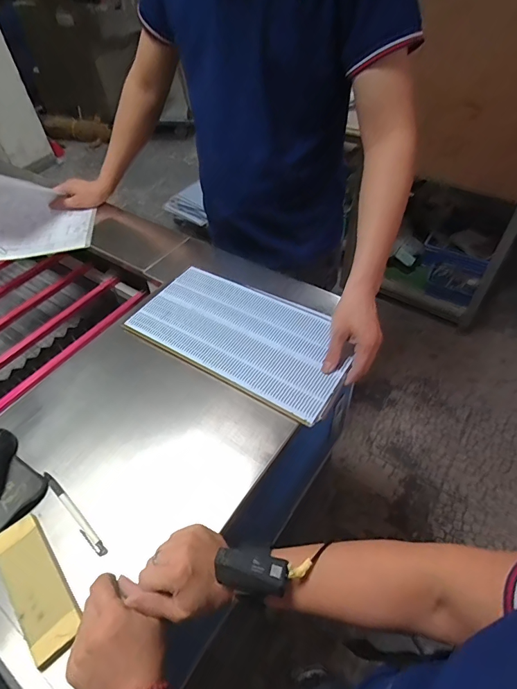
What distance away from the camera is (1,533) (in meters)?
0.476

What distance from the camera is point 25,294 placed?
118.6 cm

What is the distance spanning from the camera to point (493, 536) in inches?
54.61

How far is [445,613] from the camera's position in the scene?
13.71 inches

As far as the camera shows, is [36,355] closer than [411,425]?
Yes

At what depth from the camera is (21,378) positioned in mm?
1011

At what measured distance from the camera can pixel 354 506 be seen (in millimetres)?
1510

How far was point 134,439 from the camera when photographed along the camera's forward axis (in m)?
0.585

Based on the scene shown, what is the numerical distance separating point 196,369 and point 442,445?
1274mm

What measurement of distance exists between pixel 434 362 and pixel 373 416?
54.1 centimetres

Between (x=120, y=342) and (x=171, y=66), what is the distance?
2.088 ft

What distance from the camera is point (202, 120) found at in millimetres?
768

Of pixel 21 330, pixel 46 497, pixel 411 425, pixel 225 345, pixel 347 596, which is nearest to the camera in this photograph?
pixel 347 596

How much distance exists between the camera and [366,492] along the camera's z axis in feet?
4.864

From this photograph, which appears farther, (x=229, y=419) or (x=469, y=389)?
(x=469, y=389)

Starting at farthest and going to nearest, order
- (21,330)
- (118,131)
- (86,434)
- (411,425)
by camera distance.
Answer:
1. (411,425)
2. (21,330)
3. (118,131)
4. (86,434)

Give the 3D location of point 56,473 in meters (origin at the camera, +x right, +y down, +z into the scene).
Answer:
(-0.271, 0.173, 0.537)

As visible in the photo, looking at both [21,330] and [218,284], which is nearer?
[218,284]

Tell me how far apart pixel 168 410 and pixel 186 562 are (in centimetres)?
24.7

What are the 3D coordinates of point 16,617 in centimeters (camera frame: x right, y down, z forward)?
(-25.6, 28.9, 42.3)

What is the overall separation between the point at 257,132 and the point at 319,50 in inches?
6.27

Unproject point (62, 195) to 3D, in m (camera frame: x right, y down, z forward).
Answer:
(-0.483, -0.366, 0.986)

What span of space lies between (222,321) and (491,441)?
133.5cm
